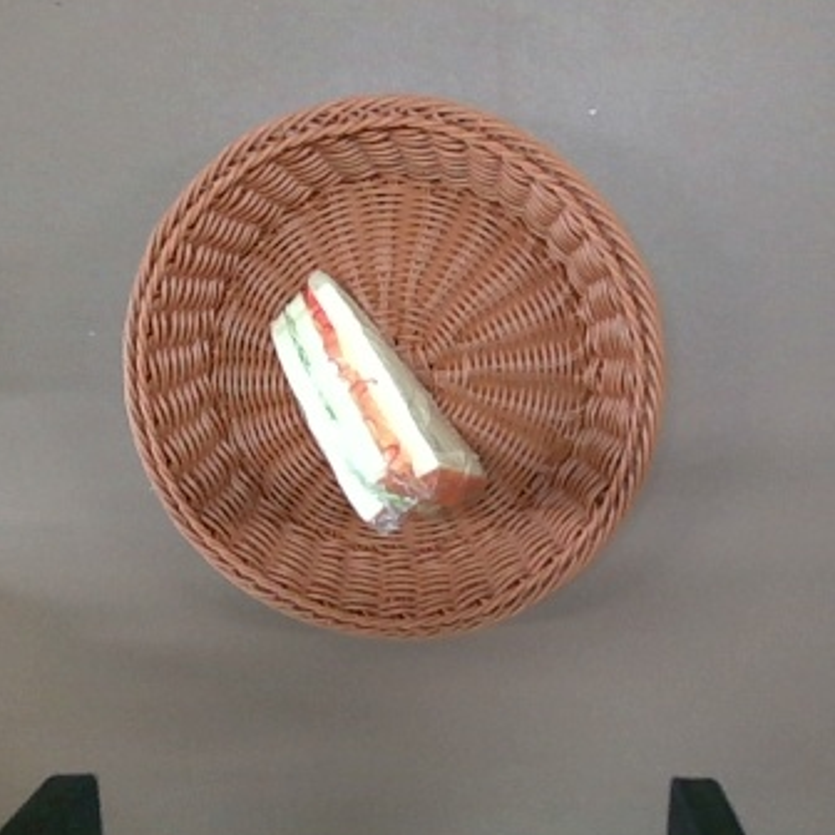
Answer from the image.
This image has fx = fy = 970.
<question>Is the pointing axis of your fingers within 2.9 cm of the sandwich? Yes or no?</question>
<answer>No</answer>
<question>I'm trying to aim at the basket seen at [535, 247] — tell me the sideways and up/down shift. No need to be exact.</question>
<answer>Right: 5 cm, up: 12 cm</answer>
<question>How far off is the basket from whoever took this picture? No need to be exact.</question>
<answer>Roughly 54 cm</answer>
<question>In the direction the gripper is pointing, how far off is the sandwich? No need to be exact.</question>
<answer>Roughly 33 cm</answer>
